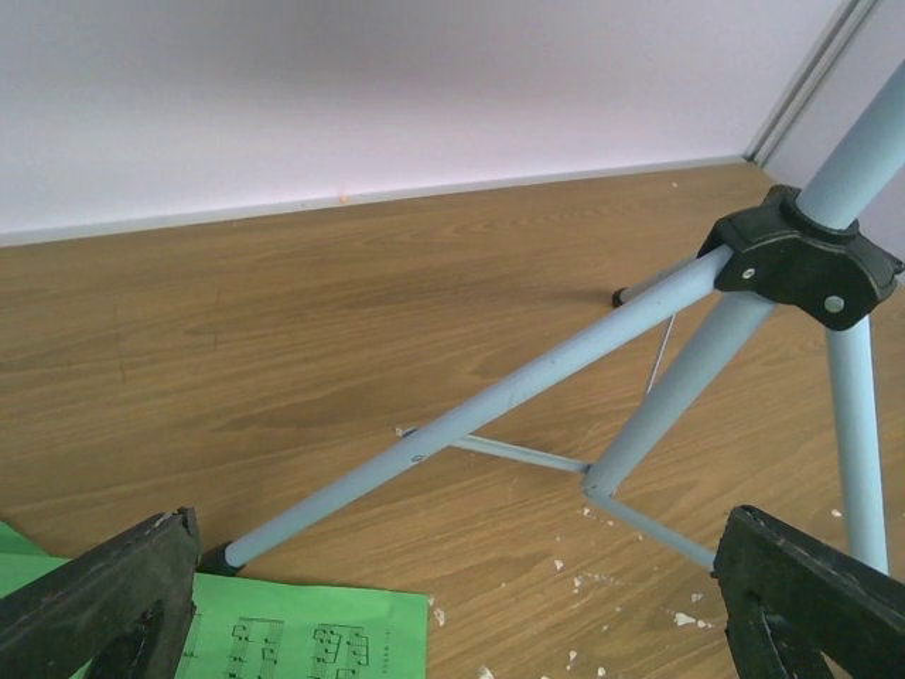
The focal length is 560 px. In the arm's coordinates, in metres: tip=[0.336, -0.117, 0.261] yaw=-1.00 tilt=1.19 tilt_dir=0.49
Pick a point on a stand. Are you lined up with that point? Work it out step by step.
Stand: at (796, 251)
Where the gripper would land if lowered vertically: below the image
Offset right in the image ≈ 0.127 m
Offset up in the image ≈ 0.119 m
Image right, in the arm's axes = (cos(yaw), sin(yaw)) = (cos(-1.00), sin(-1.00)) = (0.540, -0.841)
Image up, in the arm's axes = (-sin(yaw), cos(yaw)) = (0.841, 0.540)
Move = offset right · image right + offset up · image up = 0.127 · (0.540, -0.841) + 0.119 · (0.841, 0.540) = (0.169, -0.043) m
Target = tip + move = (0.336, -0.117) + (0.169, -0.043) = (0.505, -0.160) m
Length of the move = √(0.169² + (-0.043)²) = 0.174 m
Lined up (within 0.02 m)? 0.174 ≥ 0.02, so no
